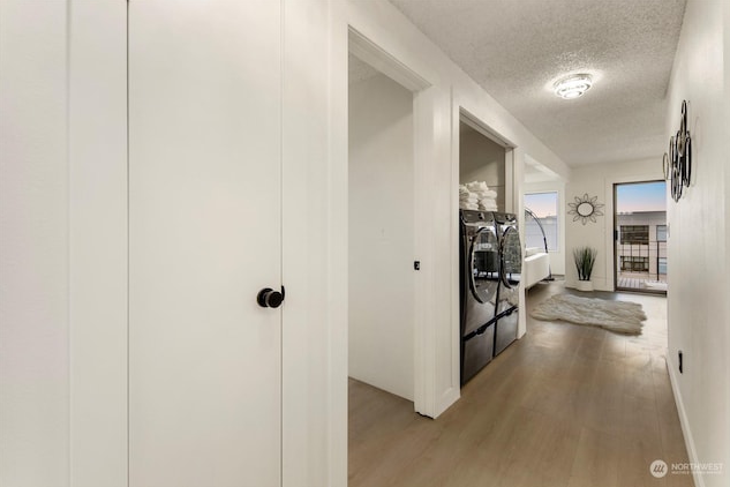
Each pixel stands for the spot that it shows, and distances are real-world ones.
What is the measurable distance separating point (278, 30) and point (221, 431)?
1389mm

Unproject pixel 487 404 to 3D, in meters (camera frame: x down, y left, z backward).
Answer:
(1.12, -0.85, -2.22)

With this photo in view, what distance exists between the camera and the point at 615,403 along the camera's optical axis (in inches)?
86.2

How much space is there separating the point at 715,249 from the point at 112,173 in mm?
1969

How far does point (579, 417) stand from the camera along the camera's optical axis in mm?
2029

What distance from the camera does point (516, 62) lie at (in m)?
2.38

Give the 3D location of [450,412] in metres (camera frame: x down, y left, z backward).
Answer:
(1.14, -0.58, -2.15)

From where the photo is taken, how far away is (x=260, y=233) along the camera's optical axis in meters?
1.12

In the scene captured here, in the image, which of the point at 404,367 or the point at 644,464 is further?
the point at 404,367

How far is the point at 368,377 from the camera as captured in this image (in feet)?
8.50

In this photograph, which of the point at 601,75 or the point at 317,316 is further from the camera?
the point at 601,75

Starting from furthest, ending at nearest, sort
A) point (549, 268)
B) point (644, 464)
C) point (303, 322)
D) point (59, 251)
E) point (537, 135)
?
point (549, 268) → point (537, 135) → point (644, 464) → point (303, 322) → point (59, 251)

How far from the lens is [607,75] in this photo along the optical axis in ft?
8.55

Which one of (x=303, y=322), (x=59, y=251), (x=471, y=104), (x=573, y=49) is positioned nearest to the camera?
(x=59, y=251)

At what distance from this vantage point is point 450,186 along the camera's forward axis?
7.46 ft

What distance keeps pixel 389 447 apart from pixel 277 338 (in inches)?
44.0

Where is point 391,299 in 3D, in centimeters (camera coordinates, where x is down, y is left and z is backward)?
(42, -20, -241)

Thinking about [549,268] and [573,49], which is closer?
[573,49]

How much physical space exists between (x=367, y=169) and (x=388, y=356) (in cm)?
148

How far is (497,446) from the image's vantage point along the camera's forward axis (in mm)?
1779

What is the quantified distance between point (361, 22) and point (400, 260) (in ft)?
4.79

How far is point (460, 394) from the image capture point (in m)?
2.38

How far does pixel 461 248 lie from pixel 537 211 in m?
6.58
